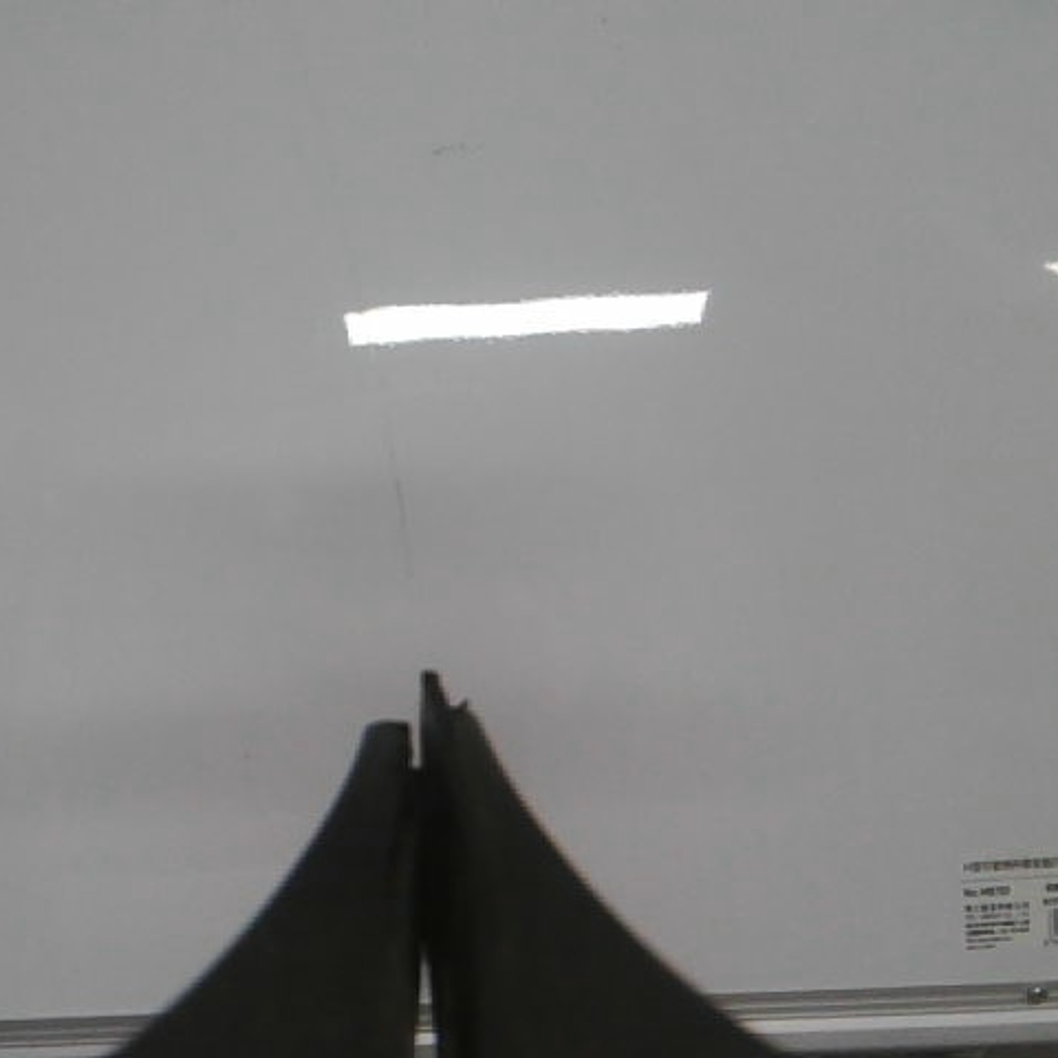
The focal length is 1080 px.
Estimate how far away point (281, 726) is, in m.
0.318
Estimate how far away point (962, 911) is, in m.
0.317
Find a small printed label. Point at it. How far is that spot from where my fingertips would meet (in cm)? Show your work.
Where the fingertips would meet: pixel (435, 801), depth ≈ 11.7 cm
Small printed label: pixel (1037, 900), depth ≈ 31.6 cm
Ahead = object depth − fingertip depth = 31.6 − 11.7 = 19.9 cm
Right of the fingertips ≈ 17.9 cm
Down from the fingertips ≈ 8.2 cm
Distance = √(ahead² + right² + down²) = √(19.9² + 17.9² + 8.2²) = 28.0 cm
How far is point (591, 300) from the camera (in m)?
0.301
